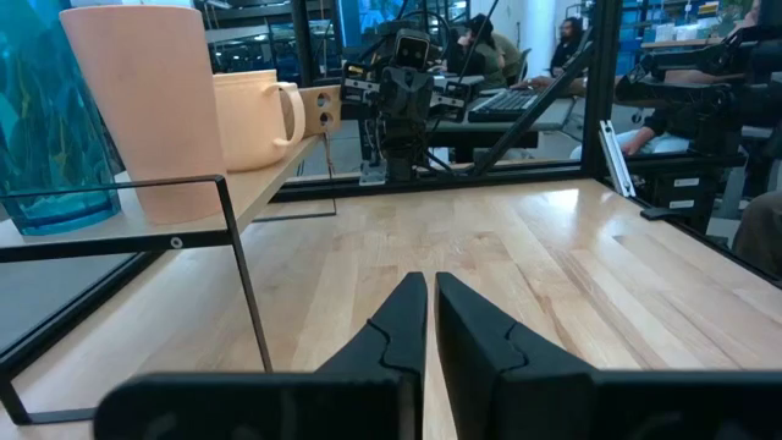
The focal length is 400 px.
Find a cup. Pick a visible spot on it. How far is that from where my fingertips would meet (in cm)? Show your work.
Where the fingertips would meet: at (430, 293), depth ~ 11.0 cm
Cup: at (253, 141), depth ~ 37.9 cm
Forward = object depth - fingertip depth = 37.9 - 11.0 = 26.9 cm
Right of the fingertips ~ -14.5 cm
Down from the fingertips ~ -9.8 cm
Straight-line distance = sqrt(forward**2 + right**2 + down**2) = sqrt(26.9**2 + (-14.5)**2 + (-9.8)**2) = 32.1 cm
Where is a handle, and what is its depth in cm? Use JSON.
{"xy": [288, 87], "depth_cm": 37.7}
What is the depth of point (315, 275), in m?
0.489
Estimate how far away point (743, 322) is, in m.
0.343
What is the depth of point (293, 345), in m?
0.369
